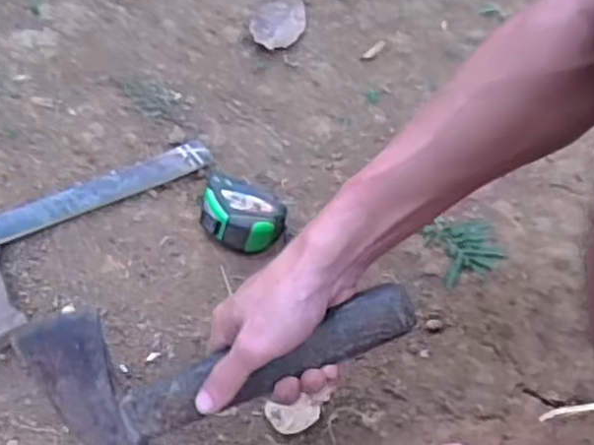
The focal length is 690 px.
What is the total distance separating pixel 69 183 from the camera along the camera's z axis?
26.17 inches

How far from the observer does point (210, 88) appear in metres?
0.791

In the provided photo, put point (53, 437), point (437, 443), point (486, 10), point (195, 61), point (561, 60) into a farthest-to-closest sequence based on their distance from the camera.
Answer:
point (486, 10), point (195, 61), point (437, 443), point (53, 437), point (561, 60)

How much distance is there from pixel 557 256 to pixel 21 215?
0.514 metres

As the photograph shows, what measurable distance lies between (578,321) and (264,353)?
35.0cm

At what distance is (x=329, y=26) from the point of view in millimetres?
877

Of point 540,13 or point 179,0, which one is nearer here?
point 540,13

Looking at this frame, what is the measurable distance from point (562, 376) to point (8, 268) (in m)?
0.498

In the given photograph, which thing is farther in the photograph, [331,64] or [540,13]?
[331,64]

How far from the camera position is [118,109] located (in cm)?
73.4

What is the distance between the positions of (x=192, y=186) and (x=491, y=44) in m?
0.353

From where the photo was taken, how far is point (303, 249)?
1.438 ft

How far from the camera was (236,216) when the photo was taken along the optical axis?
627 mm

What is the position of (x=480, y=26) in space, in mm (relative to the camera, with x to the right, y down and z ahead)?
(233, -252, 907)

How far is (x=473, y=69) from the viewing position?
0.430 metres

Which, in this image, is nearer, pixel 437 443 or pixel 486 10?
pixel 437 443

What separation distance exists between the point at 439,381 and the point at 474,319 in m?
0.072

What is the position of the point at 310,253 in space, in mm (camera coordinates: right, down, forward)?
(8, 19, 436)

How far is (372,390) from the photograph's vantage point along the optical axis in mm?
598

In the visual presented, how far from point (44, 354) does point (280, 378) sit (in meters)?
0.166

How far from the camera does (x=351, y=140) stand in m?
0.760

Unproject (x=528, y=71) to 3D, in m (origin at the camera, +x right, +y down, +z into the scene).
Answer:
(0.134, -0.088, 0.415)

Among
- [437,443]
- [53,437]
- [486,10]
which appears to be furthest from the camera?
[486,10]
